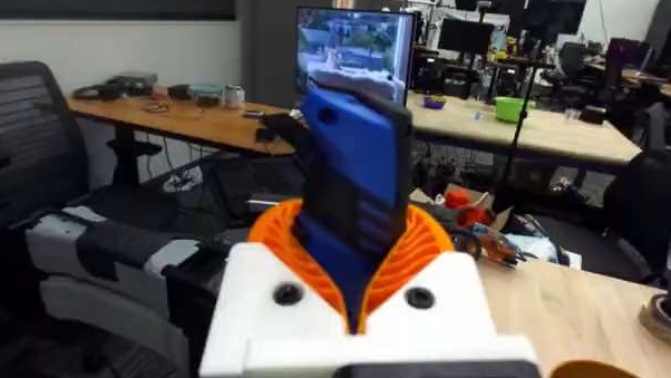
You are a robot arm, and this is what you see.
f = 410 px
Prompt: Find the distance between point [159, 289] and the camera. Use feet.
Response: Roughly 1.2 feet from the viewpoint.

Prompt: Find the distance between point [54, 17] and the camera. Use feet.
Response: Roughly 5.9 feet from the viewpoint.

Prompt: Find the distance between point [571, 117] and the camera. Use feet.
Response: Roughly 8.1 feet from the viewpoint.

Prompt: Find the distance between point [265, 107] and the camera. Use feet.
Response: Roughly 6.6 feet from the viewpoint.

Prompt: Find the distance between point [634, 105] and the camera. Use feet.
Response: Roughly 14.9 feet from the viewpoint.

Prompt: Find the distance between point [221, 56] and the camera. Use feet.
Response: Roughly 9.7 feet from the viewpoint.

